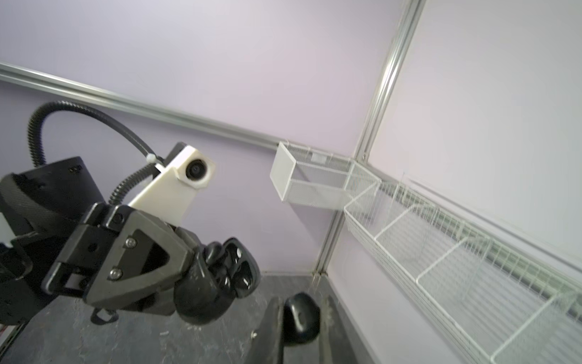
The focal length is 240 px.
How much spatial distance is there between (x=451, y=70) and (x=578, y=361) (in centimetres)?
53.4

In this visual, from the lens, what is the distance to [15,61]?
452mm

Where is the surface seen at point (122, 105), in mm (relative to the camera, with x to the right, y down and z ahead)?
(-360, -152, 516)

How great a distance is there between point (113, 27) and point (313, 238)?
2.426 ft

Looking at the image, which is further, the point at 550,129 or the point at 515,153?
the point at 515,153

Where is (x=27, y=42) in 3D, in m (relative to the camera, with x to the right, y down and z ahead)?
(-0.487, -0.240, 0.449)

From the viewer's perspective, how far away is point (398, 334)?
1.909ft

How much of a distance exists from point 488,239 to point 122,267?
0.520 metres

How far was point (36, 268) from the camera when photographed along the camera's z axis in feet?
0.556

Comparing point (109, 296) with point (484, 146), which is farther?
point (484, 146)

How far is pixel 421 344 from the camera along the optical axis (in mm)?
528

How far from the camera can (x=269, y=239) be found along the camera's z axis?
77.9 cm

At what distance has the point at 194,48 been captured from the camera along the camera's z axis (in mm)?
542

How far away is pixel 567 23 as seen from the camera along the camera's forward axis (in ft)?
1.241

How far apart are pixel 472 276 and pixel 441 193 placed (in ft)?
0.533

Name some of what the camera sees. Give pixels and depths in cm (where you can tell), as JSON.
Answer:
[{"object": "black earbud", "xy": [301, 320], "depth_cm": 8.7}, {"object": "black case", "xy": [238, 270]}]

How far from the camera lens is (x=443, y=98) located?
565mm

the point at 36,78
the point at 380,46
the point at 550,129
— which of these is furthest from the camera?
the point at 380,46
